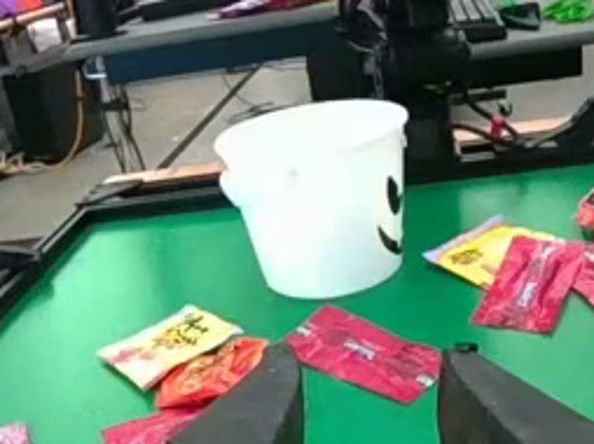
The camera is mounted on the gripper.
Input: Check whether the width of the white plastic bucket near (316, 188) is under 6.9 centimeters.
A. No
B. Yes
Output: A.
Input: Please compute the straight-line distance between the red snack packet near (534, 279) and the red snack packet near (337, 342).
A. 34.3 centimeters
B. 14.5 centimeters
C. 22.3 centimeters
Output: B.
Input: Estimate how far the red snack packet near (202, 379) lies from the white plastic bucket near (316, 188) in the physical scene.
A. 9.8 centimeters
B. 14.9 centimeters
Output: B.
